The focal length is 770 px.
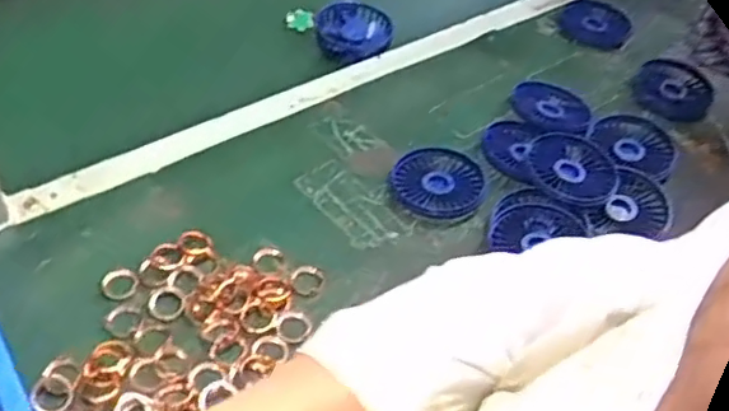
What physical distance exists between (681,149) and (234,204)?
18.15 inches

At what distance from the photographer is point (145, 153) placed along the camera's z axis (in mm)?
711

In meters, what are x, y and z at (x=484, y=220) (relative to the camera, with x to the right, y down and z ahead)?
(0.108, 0.014, 0.697)

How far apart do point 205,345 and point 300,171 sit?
21.4 cm

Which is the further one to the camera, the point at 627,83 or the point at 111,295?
the point at 627,83

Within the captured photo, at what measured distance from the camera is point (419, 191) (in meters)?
0.710

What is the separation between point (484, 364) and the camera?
409 mm

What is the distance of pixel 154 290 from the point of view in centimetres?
60.0

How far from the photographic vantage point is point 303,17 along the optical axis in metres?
0.908

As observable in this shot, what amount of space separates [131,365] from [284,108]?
33.5 centimetres

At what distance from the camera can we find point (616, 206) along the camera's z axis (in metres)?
0.720

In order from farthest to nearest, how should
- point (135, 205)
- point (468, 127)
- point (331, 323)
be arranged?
point (468, 127) > point (135, 205) > point (331, 323)

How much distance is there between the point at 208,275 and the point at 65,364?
12.3 centimetres

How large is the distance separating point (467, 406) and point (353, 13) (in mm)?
590

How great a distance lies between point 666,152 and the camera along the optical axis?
78.9cm

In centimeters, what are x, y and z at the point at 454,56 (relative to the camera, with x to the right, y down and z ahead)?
(10.3, -16.9, 87.4)

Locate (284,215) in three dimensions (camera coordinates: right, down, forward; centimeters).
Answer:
(-7.1, 0.9, 68.2)

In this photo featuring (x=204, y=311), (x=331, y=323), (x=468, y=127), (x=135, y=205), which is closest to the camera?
(x=331, y=323)

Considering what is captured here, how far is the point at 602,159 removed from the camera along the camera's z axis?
2.461ft

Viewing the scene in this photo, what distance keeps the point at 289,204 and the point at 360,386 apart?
1.005 ft

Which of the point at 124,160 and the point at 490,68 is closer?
the point at 124,160

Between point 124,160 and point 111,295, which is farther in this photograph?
point 124,160

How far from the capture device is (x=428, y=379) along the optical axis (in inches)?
16.09
